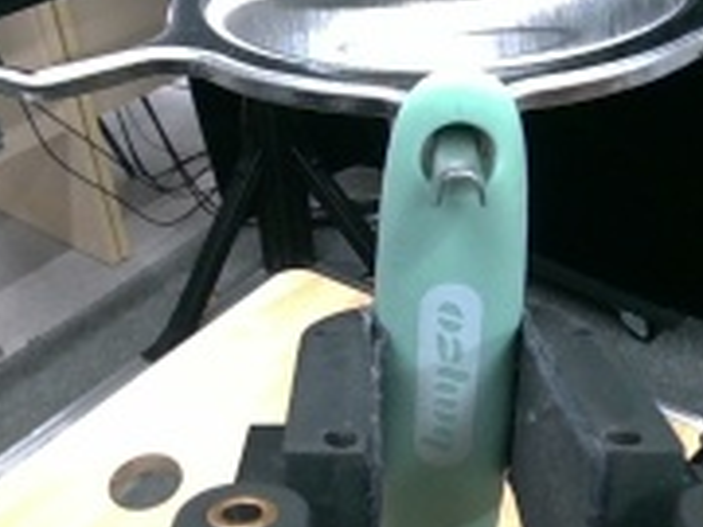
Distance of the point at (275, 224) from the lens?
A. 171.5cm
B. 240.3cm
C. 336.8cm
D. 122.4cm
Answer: A
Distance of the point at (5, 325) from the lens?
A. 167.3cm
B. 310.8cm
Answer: A
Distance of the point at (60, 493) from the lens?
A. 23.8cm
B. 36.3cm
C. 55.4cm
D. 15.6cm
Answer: C
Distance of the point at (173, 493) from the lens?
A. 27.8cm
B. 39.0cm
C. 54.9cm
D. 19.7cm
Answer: C
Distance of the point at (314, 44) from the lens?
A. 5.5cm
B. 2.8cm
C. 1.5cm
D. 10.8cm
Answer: D
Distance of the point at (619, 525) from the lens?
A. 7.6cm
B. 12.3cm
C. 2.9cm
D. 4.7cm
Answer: A
